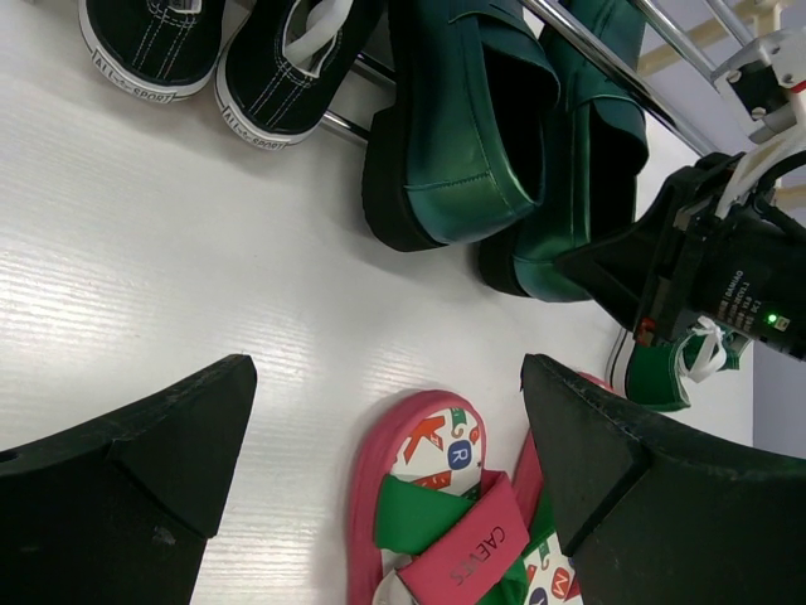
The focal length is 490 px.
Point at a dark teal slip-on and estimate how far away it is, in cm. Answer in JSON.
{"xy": [455, 154], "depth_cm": 28.7}
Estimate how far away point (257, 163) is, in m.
0.334
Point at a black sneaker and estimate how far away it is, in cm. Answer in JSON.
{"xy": [155, 47], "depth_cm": 22.7}
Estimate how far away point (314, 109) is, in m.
0.282
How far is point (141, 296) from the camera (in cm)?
28.7
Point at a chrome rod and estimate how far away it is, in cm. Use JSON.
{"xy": [563, 22], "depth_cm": 22.8}
